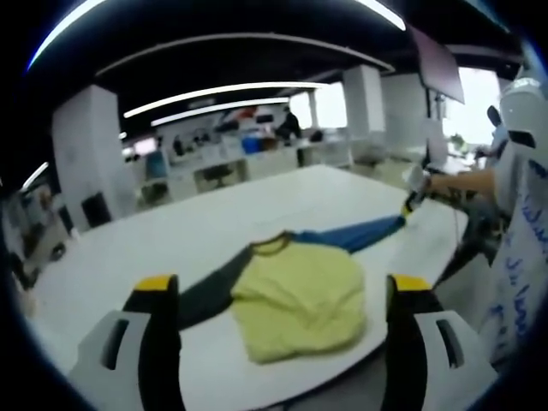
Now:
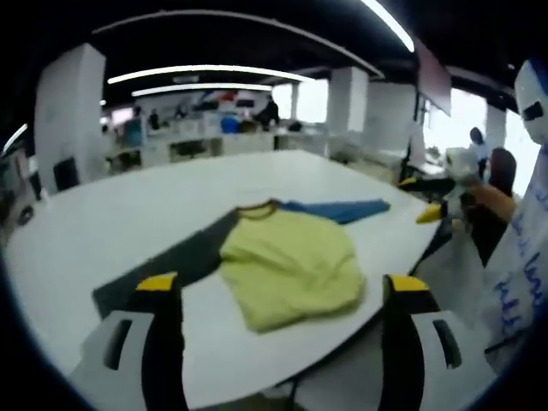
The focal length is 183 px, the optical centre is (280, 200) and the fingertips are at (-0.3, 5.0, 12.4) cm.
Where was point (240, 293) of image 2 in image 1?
[245, 329]
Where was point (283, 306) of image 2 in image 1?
[282, 343]
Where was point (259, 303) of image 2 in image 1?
[261, 339]
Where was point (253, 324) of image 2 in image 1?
[255, 356]
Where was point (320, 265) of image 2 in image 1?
[322, 303]
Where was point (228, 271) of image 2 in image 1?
[237, 309]
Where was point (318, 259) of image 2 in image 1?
[321, 296]
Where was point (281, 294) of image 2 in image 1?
[282, 331]
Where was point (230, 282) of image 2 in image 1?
[238, 319]
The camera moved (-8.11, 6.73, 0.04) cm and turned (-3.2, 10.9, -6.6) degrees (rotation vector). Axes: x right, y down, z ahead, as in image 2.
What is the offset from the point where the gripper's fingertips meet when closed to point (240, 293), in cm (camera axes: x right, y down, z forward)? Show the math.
In image 1: (245, 329)
Lens distortion: too large to triangulate
Depth by eye ≈ 28.1 cm
Right of the camera ≈ -7.0 cm
Down from the camera ≈ 16.0 cm
Offset = (right, down, depth) - fingertips = (-7.0, 16.0, 28.1) - (-0.3, 5.0, 12.4) = (-6.7, 11.0, 15.7) cm
Between the fingers? no
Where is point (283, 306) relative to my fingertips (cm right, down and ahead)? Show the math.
In image 1: (282, 343)
Lens distortion: too large to triangulate
Depth by eye ≈ 25.5 cm
Right of the camera ≈ 0.5 cm
Down from the camera ≈ 16.7 cm
Offset = (right, down, depth) - fingertips = (0.5, 16.7, 25.5) - (-0.3, 5.0, 12.4) = (0.8, 11.7, 13.1) cm
Between the fingers? no
